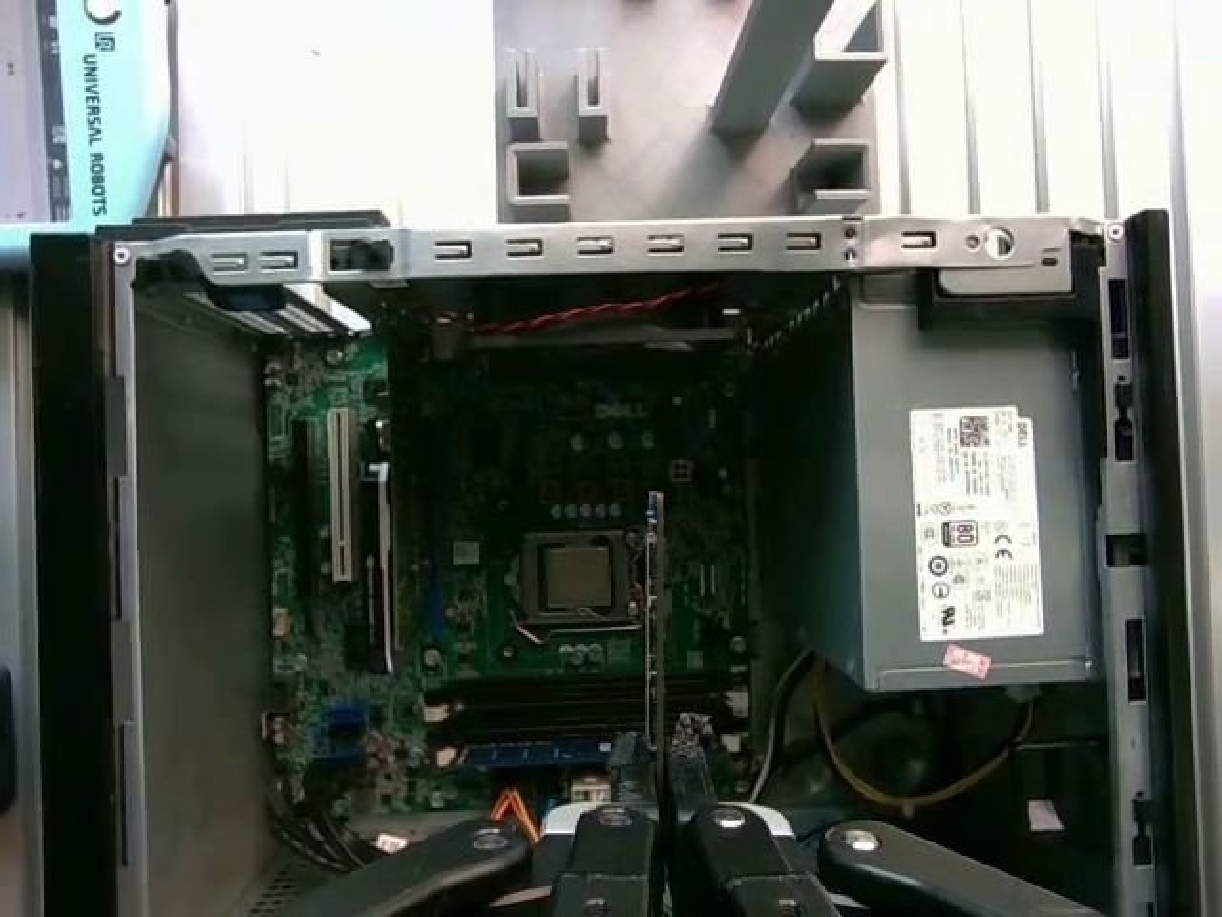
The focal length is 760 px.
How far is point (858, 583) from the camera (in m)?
0.255
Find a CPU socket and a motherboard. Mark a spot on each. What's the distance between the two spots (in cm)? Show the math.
CPU socket: at (575, 572), depth ≈ 38.3 cm
Motherboard: at (461, 530), depth ≈ 38.7 cm
Difference across the image ≈ 6.2 cm
Depth difference = 38.7 − 38.3 = 0.4 cm
Distance = √(difference across the image² + depth difference²) = √(6.2² + 0.4²) = 6.2 cm
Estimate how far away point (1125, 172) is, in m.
0.416
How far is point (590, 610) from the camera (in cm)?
38.5
